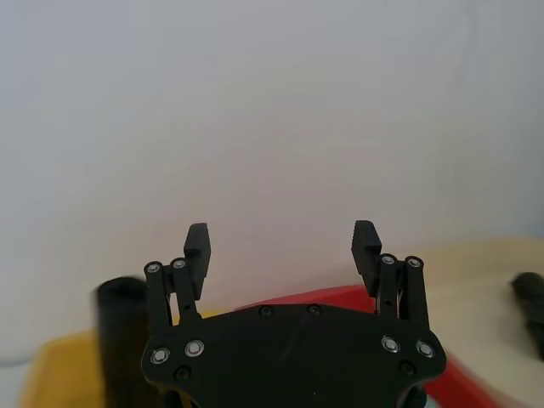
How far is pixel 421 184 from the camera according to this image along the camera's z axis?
1.718 ft

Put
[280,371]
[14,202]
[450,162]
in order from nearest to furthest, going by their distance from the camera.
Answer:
1. [280,371]
2. [14,202]
3. [450,162]

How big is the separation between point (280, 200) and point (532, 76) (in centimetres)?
43.7

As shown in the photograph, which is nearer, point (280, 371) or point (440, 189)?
point (280, 371)

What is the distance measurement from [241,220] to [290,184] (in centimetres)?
7.7

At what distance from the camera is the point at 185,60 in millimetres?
351

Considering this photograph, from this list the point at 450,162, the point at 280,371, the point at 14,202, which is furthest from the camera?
the point at 450,162

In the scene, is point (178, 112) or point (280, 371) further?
point (178, 112)

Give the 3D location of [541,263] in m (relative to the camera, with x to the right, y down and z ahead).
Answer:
(0.502, 0.108, 0.615)

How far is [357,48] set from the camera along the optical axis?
0.40m

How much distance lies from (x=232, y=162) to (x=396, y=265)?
0.902 feet

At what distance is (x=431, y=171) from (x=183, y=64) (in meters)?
0.39

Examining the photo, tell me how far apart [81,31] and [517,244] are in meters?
0.74

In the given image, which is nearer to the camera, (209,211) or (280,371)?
(280,371)

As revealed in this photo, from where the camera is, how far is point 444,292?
0.56 meters

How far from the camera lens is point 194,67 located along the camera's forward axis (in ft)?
1.16

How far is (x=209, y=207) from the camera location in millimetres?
408

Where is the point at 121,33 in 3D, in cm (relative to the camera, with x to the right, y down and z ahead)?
(-14.9, -17.0, 32.8)

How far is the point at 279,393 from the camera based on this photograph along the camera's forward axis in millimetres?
99

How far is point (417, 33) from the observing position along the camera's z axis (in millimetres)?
420

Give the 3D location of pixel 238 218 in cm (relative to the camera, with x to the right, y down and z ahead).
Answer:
(-4.1, 1.6, 42.1)

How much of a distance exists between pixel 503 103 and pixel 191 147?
1.555ft

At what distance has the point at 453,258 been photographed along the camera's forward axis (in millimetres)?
555
